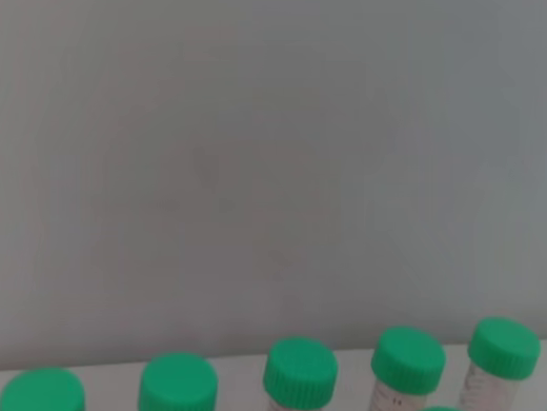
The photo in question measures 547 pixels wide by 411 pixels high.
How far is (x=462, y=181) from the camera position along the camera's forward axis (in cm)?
42.7

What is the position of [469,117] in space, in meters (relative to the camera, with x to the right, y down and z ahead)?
(0.120, -0.054, 0.402)

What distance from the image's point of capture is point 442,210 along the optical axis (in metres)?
0.43

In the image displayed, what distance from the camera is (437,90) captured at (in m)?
0.39

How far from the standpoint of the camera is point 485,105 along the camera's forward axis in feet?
1.31

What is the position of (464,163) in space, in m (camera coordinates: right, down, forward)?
(0.122, -0.027, 0.420)

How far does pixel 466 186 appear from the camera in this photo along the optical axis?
1.409 ft

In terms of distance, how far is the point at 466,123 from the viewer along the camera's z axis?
404 mm

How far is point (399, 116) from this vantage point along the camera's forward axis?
389mm

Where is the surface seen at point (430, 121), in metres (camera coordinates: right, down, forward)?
(0.095, -0.051, 0.396)

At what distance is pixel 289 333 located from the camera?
46.0 centimetres

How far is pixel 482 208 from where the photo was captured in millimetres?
442
